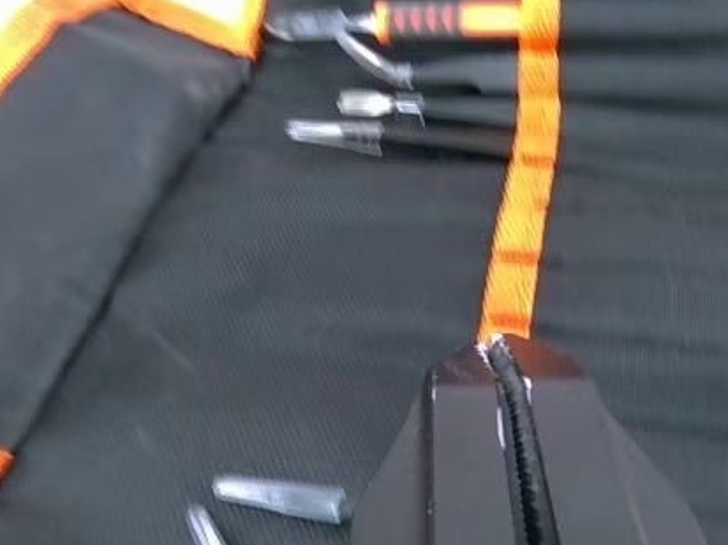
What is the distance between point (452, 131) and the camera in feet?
0.581

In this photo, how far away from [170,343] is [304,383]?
0.102 feet

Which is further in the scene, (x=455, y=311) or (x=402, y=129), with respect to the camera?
(x=402, y=129)

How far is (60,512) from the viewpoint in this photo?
0.402ft

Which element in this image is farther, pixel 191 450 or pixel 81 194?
pixel 81 194

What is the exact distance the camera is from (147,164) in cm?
17.0

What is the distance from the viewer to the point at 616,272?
14.0 centimetres

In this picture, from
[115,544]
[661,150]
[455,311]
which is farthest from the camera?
[661,150]

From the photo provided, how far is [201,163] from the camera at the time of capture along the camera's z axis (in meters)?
0.179

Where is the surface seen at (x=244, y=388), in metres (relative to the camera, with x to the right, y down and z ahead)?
(-0.023, 0.023, 0.136)

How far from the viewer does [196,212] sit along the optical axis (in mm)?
170

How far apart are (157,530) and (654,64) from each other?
6.13 inches

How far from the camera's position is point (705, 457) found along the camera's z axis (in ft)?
0.365

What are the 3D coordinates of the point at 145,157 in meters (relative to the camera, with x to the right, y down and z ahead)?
(-0.051, -0.027, 0.171)

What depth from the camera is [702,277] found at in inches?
5.24

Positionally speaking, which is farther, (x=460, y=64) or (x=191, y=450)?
(x=460, y=64)

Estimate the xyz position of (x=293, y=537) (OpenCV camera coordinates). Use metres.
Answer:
(-0.012, 0.044, 0.114)

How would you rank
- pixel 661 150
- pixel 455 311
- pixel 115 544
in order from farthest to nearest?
pixel 661 150 > pixel 455 311 > pixel 115 544

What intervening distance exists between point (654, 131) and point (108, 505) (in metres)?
0.144

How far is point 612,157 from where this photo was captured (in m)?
0.163

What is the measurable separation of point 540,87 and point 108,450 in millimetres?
130

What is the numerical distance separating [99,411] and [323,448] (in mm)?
45
